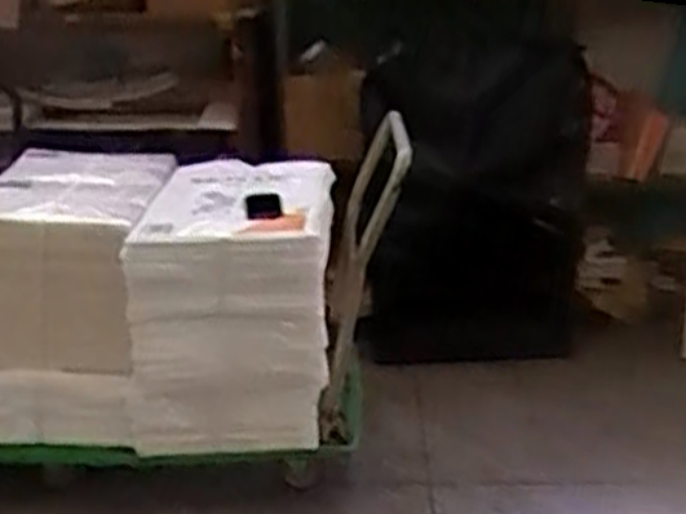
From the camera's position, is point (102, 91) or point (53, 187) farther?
point (102, 91)

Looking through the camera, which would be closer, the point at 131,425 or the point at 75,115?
the point at 131,425

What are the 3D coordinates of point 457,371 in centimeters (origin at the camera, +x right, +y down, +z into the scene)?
(28.9, 28.7, 246.2)

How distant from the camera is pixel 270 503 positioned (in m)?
1.923

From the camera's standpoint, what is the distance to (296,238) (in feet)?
5.173

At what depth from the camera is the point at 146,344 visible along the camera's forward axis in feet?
5.626

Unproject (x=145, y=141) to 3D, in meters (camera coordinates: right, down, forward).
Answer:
(-0.400, -0.234, 1.987)

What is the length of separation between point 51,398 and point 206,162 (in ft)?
1.739

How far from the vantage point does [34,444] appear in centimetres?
187.8

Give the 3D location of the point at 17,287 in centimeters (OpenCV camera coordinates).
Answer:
(-58.1, 5.4, 175.6)

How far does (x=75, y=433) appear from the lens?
6.133ft

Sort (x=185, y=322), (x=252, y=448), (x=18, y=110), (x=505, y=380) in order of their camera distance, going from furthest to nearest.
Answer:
1. (x=505, y=380)
2. (x=18, y=110)
3. (x=252, y=448)
4. (x=185, y=322)

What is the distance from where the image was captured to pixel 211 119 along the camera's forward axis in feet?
7.226

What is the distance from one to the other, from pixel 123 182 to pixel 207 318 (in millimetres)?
350

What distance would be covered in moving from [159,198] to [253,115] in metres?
0.428

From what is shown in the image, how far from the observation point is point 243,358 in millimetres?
1659

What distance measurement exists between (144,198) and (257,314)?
0.347 metres

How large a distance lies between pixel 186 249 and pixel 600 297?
1.290 meters

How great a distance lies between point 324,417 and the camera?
6.136 ft

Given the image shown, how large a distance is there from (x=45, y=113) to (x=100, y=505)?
2.684ft

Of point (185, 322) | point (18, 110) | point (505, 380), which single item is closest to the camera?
point (185, 322)

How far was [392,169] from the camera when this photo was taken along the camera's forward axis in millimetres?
1732

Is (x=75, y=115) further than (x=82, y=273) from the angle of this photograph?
Yes
